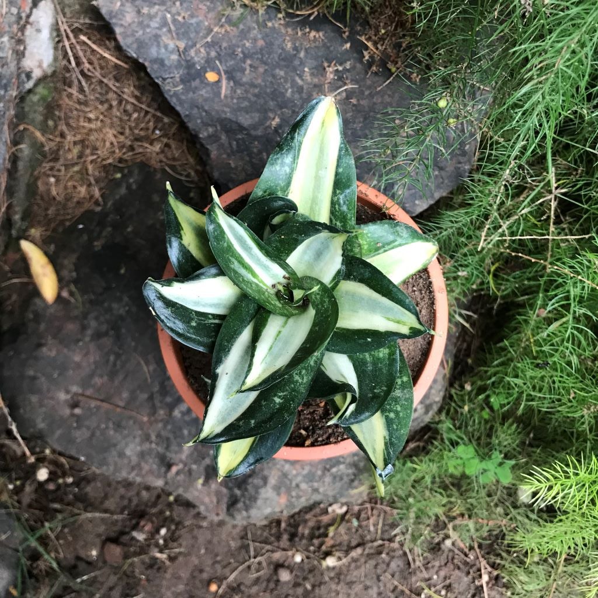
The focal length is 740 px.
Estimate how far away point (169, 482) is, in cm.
51.4
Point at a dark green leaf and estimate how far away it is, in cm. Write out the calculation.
Position in the image: (314, 167)
Opposite edges: (309, 104), (319, 221)
Size in pixels = sqrt((319 - 309)**2 + (221 - 104)**2) = 117 px
Actual size ~ 5.7 cm
Depth = focal length * actual size / size in pixels = 740 * 5.7 / 117 = 36.1 cm
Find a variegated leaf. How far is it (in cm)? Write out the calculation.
Position in the image: (230, 378)
Opposite edges: (244, 437), (254, 303)
Size in pixels = sqrt((254 - 244)**2 + (437 - 303)**2) = 134 px
Actual size ~ 6.1 cm
Depth = focal length * actual size / size in pixels = 740 * 6.1 / 134 = 33.7 cm
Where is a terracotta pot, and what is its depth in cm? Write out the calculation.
Position in the image: (421, 379)
Opposite edges: (177, 389), (442, 284)
Size in pixels = sqrt((442 - 177)**2 + (389 - 284)**2) = 285 px
Actual size ~ 16.2 cm
Depth = focal length * actual size / size in pixels = 740 * 16.2 / 285 = 42.1 cm
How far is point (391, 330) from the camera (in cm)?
32.7
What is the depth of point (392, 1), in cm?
45.4
